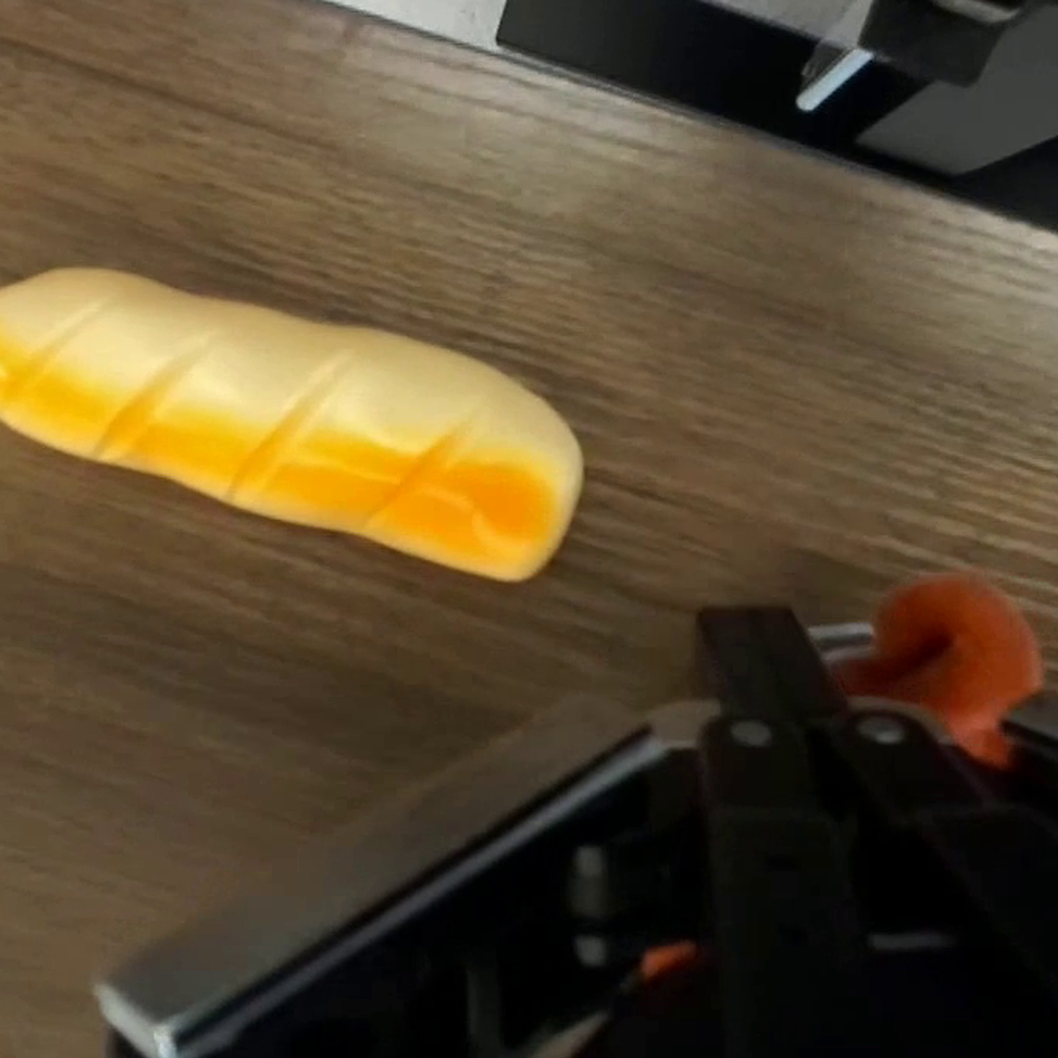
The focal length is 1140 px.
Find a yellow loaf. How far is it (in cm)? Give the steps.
Location: (269, 420)
Opposite edges: (240, 508), (294, 316)
Apparent span = √((294 - 240)² + (508 - 316)²) = 199 px
True span ≈ 3.2 cm
Depth = focal length × true span / apparent span = 1140 × 3.2 / 199 = 18.3 cm
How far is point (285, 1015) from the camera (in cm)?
9.1
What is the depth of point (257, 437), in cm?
17.6
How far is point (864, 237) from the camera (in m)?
0.19
